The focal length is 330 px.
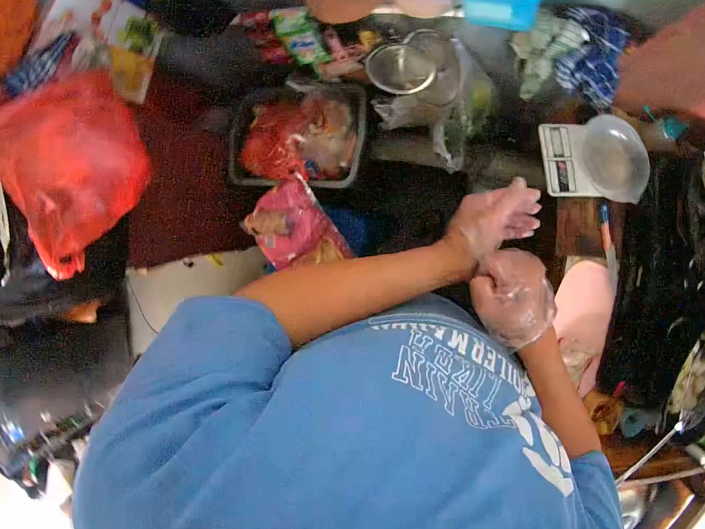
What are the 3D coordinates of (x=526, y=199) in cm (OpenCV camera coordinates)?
(21.8, -8.5, 37.1)

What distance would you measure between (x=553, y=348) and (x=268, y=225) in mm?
791

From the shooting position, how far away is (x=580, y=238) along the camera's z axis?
0.58 meters

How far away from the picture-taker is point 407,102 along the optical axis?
0.74 m

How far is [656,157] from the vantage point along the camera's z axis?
0.44 meters

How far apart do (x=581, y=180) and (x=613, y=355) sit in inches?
15.74

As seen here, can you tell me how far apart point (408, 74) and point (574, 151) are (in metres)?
0.42

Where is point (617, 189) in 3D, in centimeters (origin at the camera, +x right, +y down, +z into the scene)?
(53.7, -16.6, 50.2)

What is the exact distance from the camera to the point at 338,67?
713 millimetres

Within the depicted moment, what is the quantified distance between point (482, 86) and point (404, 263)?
0.65 meters

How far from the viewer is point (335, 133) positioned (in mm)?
840

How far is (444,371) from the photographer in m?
0.28

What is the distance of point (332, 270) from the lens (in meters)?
0.38

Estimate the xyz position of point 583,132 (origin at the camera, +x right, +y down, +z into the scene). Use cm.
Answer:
(45.9, -27.9, 50.9)

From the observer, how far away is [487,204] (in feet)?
1.15

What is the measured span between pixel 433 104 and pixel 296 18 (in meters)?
0.38

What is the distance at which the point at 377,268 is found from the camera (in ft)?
1.25
